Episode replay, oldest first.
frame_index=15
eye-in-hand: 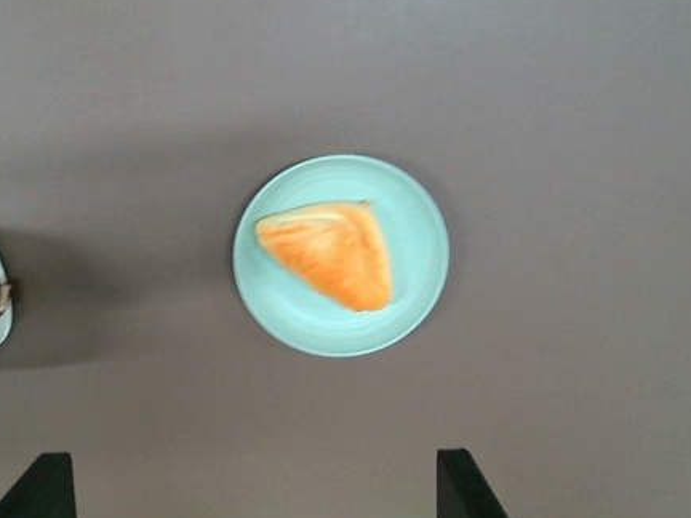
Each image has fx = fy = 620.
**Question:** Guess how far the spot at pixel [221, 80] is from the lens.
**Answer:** 54.2 cm

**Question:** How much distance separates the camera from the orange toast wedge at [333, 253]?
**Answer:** 55.7 cm

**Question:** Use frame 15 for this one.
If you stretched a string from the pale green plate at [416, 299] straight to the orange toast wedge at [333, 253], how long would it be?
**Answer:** 10.4 cm

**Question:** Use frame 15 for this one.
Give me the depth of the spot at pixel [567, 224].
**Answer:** 60.5 cm

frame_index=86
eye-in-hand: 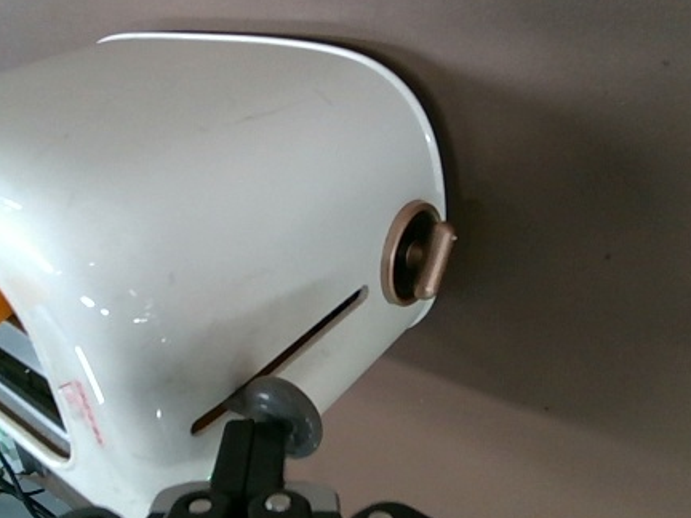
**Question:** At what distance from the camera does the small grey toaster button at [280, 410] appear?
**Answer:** 15.7 cm

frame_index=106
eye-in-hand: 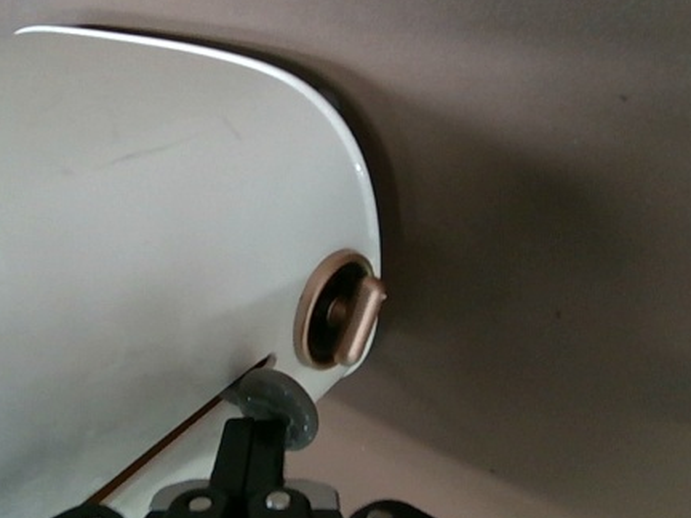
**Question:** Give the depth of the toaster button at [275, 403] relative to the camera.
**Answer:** 15.7 cm

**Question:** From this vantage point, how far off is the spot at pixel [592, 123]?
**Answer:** 16.7 cm

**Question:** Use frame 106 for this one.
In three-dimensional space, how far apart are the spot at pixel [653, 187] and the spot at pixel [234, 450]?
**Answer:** 12.5 cm

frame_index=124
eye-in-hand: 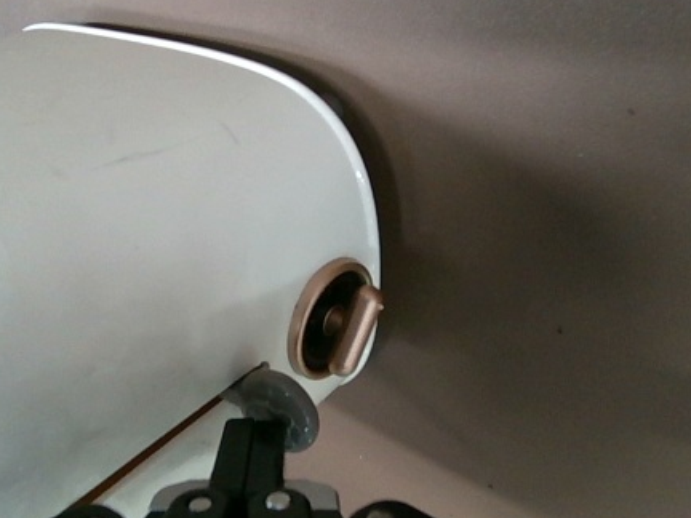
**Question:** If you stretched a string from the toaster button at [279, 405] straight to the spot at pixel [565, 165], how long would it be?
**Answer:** 10.0 cm

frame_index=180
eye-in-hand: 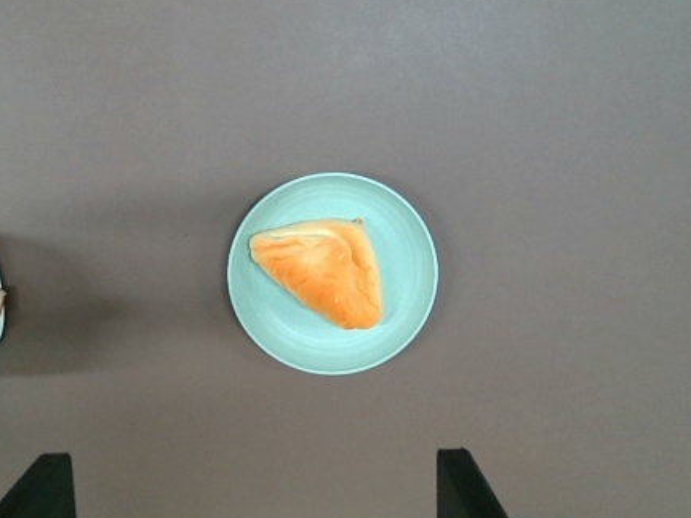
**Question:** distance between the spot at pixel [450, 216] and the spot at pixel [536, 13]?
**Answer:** 20.0 cm

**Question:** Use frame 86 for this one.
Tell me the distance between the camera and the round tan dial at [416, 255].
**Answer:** 23.0 cm

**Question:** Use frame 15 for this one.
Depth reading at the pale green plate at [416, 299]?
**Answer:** 60.7 cm

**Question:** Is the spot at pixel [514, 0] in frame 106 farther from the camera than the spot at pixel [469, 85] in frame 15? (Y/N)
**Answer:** N

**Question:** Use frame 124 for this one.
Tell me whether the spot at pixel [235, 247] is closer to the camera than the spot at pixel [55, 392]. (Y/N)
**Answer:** N

